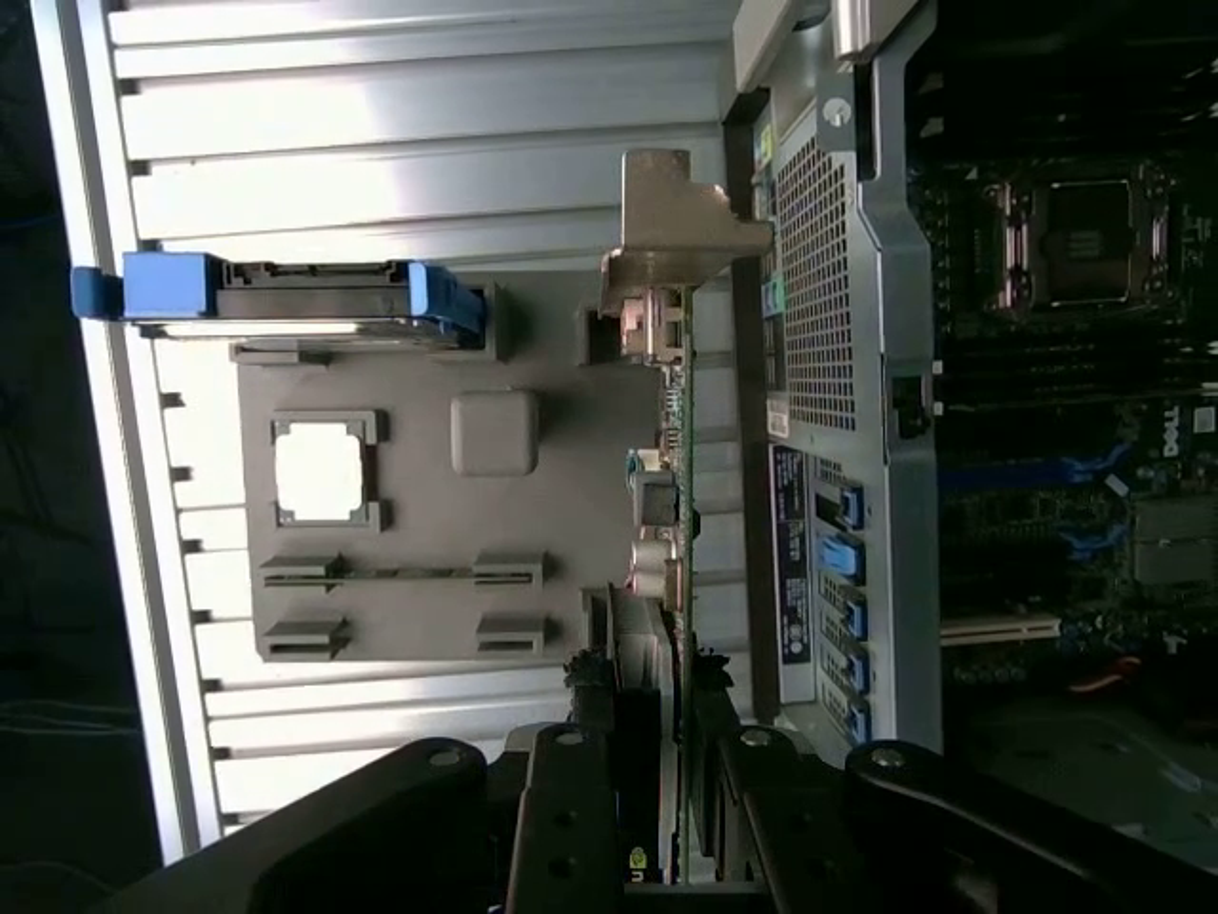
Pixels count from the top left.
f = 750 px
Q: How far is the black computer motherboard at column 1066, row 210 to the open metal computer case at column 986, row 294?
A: 56 mm
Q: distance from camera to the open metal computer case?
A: 379 mm
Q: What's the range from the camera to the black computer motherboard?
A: 373 mm
